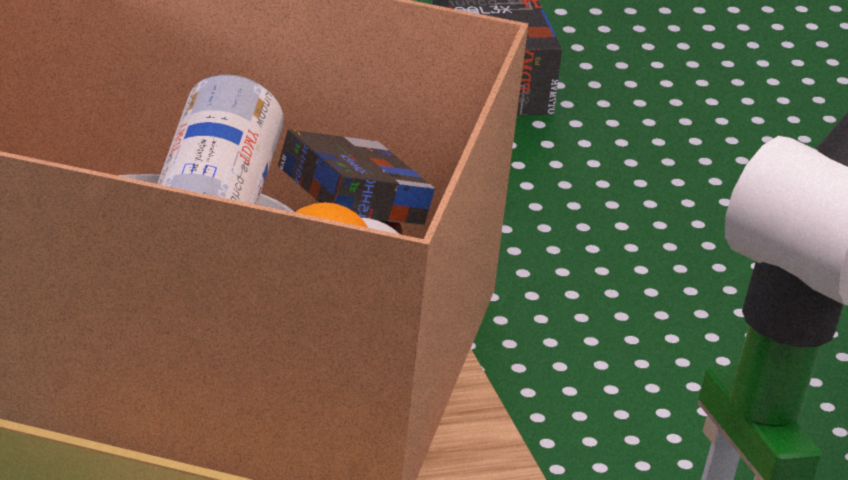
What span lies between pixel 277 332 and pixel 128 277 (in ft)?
0.330

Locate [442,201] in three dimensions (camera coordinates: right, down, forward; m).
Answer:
(0.012, -0.024, 2.198)

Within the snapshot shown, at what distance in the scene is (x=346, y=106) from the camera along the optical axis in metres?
2.466

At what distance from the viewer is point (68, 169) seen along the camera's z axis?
2.187 metres

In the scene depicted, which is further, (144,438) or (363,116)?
(363,116)

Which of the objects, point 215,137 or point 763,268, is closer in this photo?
point 763,268

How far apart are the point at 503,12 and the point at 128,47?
383 millimetres

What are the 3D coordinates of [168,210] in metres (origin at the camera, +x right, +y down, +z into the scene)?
(-0.159, -0.018, 2.186)

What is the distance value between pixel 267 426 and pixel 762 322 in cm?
36.1

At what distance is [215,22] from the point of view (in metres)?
2.456

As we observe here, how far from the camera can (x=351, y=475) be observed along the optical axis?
225.7 centimetres

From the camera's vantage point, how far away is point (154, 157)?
2.525 m

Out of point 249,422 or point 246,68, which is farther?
point 246,68

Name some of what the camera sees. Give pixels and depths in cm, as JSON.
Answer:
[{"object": "box", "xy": [356, 176], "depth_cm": 234.6}]

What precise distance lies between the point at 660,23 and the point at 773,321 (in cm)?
85.7

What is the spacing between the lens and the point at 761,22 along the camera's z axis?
2905 mm

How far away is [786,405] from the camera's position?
6.866ft

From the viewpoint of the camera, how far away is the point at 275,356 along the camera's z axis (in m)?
2.223
